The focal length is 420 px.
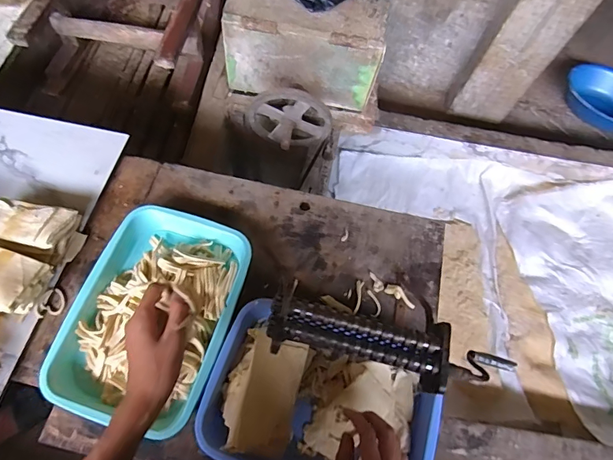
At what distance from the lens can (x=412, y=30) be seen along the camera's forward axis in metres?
1.654

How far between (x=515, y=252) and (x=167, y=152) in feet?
4.283

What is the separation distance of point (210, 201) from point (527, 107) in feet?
5.950

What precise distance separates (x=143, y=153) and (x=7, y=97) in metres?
0.406

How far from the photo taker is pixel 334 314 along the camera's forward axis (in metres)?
0.431

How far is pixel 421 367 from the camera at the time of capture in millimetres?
426

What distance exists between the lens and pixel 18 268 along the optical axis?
580mm

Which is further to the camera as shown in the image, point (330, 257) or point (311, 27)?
point (311, 27)

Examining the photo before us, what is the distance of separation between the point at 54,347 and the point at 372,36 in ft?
2.589

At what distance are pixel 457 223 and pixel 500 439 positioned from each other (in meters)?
0.750

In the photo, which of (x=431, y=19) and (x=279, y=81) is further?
(x=431, y=19)

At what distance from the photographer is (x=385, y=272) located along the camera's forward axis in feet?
2.329

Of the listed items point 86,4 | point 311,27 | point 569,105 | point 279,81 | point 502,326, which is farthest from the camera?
point 569,105

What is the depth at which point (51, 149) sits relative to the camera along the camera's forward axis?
759mm

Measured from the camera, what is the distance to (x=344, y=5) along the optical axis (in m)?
0.856

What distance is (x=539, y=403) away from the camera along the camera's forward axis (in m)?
1.485

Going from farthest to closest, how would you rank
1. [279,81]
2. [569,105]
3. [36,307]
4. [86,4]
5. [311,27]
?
1. [569,105]
2. [86,4]
3. [279,81]
4. [311,27]
5. [36,307]

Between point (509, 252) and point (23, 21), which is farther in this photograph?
point (509, 252)

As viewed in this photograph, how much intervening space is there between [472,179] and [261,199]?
50.14 inches

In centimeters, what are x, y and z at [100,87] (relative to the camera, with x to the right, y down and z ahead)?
(-64.1, -44.4, 126.5)

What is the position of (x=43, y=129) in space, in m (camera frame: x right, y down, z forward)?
(-0.495, -0.189, 0.767)

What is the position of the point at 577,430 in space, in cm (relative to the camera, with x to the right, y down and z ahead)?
(87.1, 64.4, 140.5)

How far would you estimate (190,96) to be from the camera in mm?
1250
